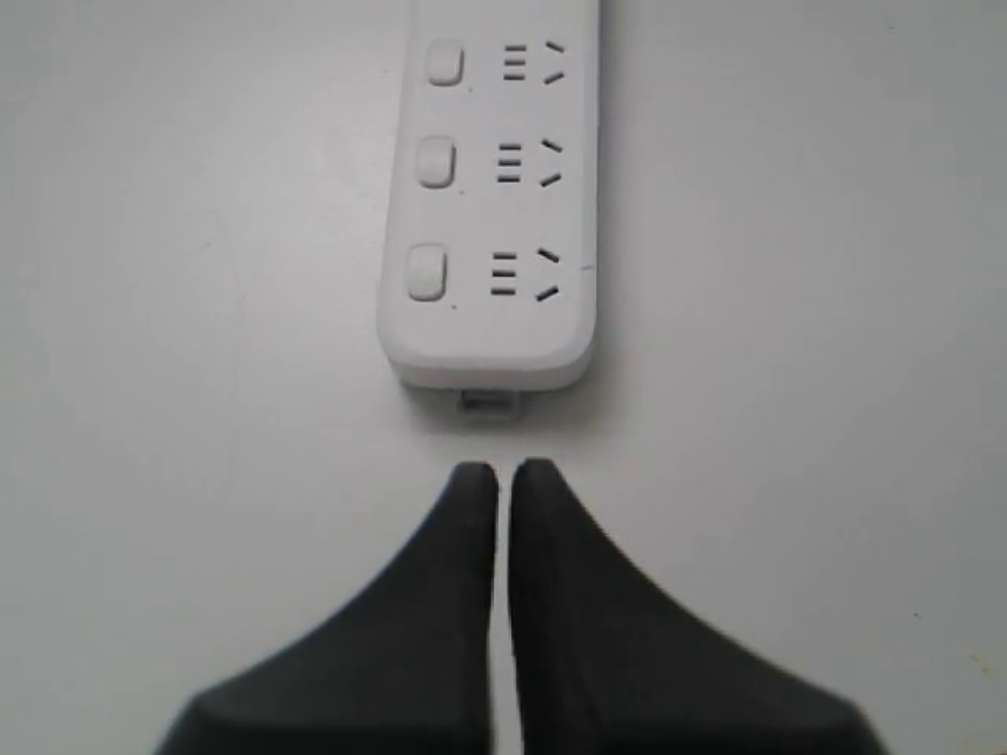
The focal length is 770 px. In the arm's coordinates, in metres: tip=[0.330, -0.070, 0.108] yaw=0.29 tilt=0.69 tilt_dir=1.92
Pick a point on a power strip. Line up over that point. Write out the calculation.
Power strip: pixel (488, 298)
Where the gripper would land: (524, 578)
Offset right in the image ~ -0.009 m
Offset up in the image ~ 0.084 m
Image right, in the arm's axes = (cos(yaw), sin(yaw)) = (cos(0.29), sin(0.29)) = (0.958, 0.286)
Image up, in the arm's axes = (-sin(yaw), cos(yaw)) = (-0.286, 0.958)
Move = offset right * image right + offset up * image up = -0.009 * (0.958, 0.286) + 0.084 * (-0.286, 0.958) = (-0.033, 0.078) m
Goal = tip + move = (0.330, -0.070) + (-0.033, 0.078) = (0.297, 0.008) m
Length of the move = sqrt((-0.033)**2 + 0.078**2) = 0.085 m
Lined up to begin with (within 0.02 m)? 0.085 >= 0.02, so no
